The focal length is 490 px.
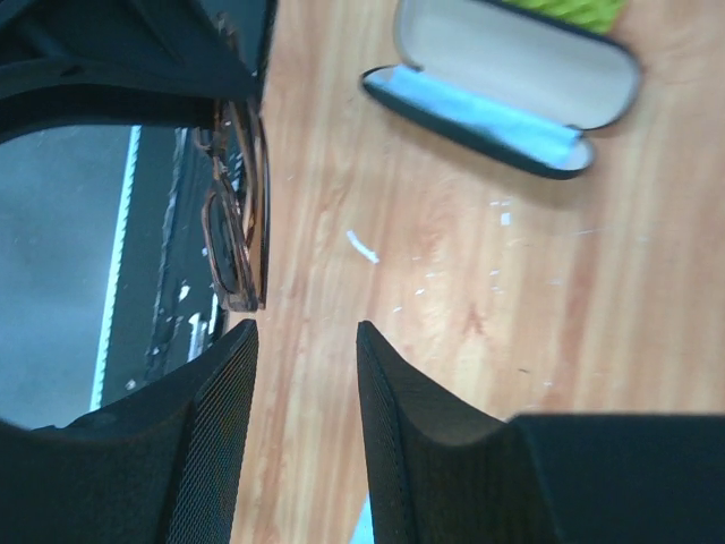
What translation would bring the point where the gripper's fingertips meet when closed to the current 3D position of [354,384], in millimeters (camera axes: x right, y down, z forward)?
(10, 69, 234)

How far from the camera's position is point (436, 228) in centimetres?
36.4

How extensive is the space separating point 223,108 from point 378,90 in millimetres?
132

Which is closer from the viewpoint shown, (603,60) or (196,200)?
(603,60)

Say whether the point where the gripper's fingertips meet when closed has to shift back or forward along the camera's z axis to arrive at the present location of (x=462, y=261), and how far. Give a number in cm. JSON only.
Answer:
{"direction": "forward", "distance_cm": 21.0}

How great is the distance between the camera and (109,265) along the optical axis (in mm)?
462

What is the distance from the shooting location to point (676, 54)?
0.32 meters

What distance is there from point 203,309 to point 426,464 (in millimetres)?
405

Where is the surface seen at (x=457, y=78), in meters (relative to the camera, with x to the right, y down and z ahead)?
(0.067, -0.138, 0.353)

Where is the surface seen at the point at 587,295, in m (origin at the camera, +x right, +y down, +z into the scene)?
(0.148, 0.015, 0.332)

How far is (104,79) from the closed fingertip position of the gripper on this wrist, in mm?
125

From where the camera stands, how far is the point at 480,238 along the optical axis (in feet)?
1.16

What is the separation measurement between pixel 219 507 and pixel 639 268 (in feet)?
1.02

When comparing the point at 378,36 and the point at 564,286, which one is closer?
the point at 564,286

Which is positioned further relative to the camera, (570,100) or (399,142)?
(399,142)

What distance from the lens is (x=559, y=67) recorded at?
12.46 inches

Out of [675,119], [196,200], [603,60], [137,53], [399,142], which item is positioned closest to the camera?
[137,53]

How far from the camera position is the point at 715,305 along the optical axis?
0.31m

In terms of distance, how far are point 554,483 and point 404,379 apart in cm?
6.9

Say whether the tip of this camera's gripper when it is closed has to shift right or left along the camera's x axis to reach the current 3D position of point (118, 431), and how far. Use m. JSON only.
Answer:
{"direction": "left", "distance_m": 0.017}

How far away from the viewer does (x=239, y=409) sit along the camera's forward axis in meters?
0.12

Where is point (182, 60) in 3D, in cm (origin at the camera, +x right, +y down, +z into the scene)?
(-7.4, -8.7, 19.5)

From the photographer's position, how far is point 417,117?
31.9 centimetres

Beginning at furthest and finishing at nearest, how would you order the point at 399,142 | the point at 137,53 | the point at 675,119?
1. the point at 399,142
2. the point at 675,119
3. the point at 137,53

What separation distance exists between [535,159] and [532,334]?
0.396 ft

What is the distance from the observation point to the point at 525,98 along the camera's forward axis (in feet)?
1.11

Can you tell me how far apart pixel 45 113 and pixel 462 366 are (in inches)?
11.65
